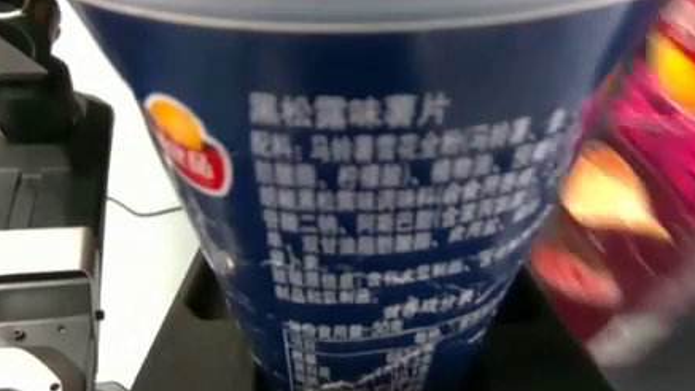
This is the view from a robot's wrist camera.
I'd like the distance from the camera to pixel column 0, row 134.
19.1 inches
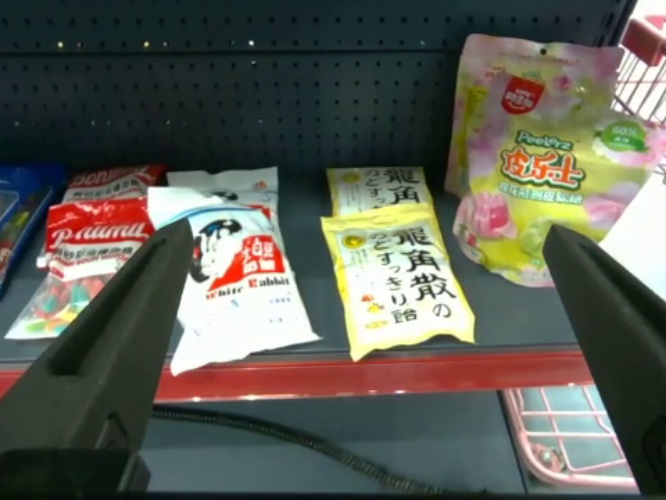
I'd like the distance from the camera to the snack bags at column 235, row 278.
16.5 inches
